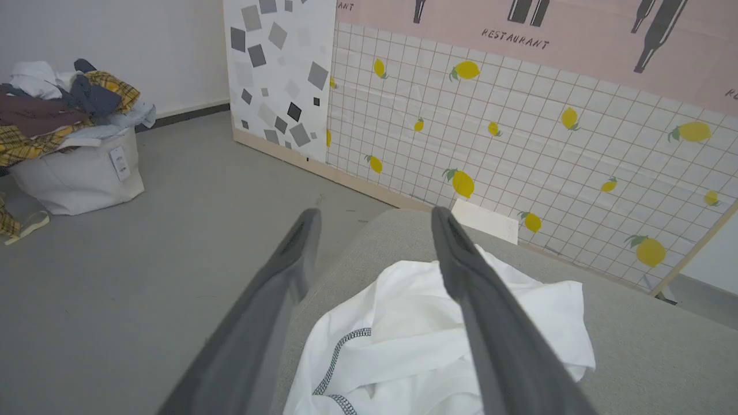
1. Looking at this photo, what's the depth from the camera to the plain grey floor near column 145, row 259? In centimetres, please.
79.2
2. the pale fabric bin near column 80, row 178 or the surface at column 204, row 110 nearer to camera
pale fabric bin near column 80, row 178
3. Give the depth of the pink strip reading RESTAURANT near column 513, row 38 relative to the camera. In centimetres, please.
74.6
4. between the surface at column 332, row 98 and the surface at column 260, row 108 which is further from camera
surface at column 260, row 108
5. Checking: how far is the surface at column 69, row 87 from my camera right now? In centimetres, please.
75.8
